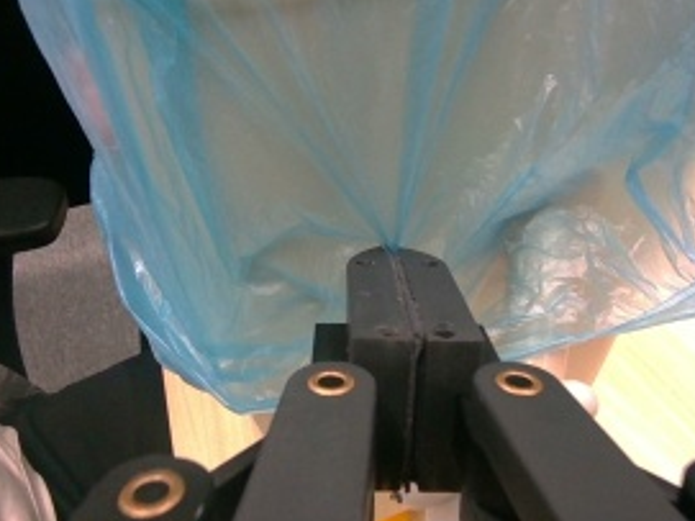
From the viewpoint of this photo, the spot at pixel <11, 232> is 411 mm away.
From where the picture was taken, the spot at pixel <191, 411> is about 354 mm away.
The distance from the camera to the spot at pixel <80, 342> exceeds that to the spot at pixel <150, 445> by 802 mm.
From the lens, the spot at pixel <80, 435> is about 425 mm away.
The actual distance between the spot at pixel <80, 435> and the spot at pixel <191, 411> is close to 133 mm.
